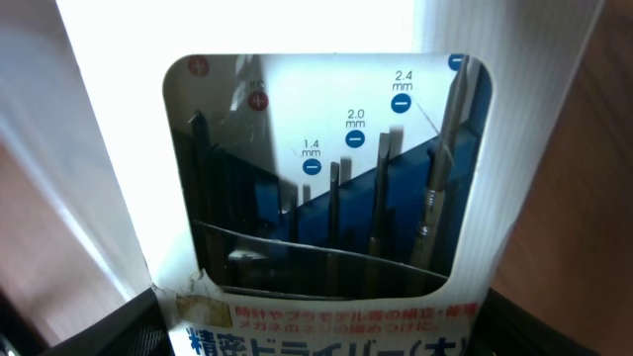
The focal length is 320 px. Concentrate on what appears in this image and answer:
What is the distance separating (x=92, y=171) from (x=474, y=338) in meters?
0.362

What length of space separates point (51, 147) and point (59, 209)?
63 millimetres

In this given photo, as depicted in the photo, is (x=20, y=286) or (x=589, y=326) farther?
(x=20, y=286)

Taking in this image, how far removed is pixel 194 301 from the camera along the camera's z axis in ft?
0.229

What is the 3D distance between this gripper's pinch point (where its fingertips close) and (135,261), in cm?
30.0

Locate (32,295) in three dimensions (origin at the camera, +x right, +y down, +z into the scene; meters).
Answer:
(-0.301, 0.127, 0.340)

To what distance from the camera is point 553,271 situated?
0.299 m

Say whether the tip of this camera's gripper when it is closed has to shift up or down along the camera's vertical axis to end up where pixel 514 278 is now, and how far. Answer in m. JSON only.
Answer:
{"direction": "down", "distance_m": 0.062}

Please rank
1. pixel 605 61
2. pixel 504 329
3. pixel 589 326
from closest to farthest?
pixel 504 329 < pixel 605 61 < pixel 589 326

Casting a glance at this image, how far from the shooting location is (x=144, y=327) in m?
0.065

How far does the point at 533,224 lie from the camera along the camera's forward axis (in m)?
0.296

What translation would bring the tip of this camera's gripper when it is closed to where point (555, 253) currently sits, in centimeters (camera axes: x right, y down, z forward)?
(22.7, 3.7, 20.3)

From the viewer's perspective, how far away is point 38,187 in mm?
327

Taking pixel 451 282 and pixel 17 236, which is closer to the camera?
pixel 451 282

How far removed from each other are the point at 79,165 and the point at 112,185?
4.0cm

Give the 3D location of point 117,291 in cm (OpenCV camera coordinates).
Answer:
(-20.5, 12.0, 33.2)

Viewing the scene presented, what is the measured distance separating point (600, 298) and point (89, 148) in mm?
515

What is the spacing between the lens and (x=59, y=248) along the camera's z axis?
332mm

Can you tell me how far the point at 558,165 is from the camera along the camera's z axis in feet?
0.949

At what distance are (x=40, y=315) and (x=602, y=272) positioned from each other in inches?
22.36

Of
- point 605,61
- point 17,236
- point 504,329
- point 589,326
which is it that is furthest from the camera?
point 17,236

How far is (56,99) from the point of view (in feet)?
1.039

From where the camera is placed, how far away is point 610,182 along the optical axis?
28.7 cm

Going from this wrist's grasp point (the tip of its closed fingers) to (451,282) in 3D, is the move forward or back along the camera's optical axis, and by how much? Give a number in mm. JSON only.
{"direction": "back", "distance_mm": 27}

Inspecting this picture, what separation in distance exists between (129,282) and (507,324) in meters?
0.362

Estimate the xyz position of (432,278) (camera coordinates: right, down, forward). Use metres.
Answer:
(0.027, 0.023, 0.072)

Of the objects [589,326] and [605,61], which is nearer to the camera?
[605,61]
